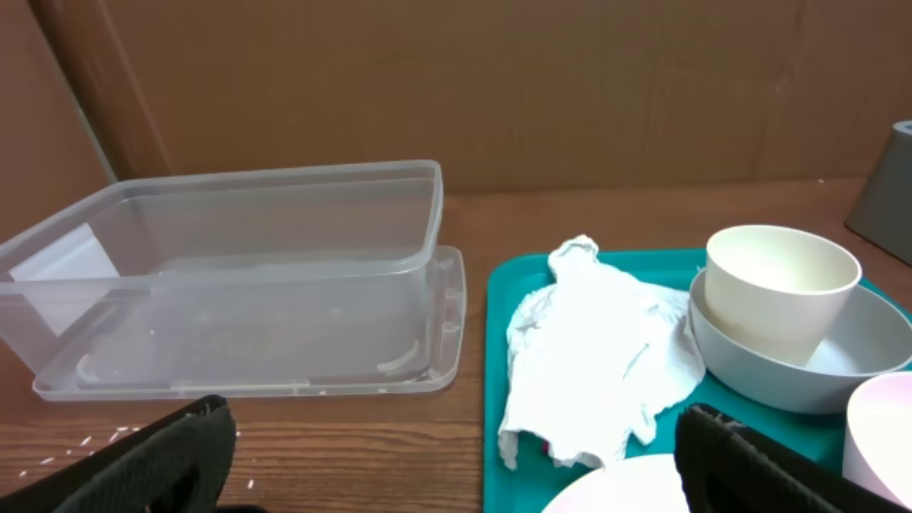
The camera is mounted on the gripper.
In a left-right mirrored copy of this photo, which side shows the small bowl @ (862, 351), left or right?

left

To push the small bowl @ (862, 351) off the farther of the photo's left and right edges, which side of it do I poke, right or left?

right

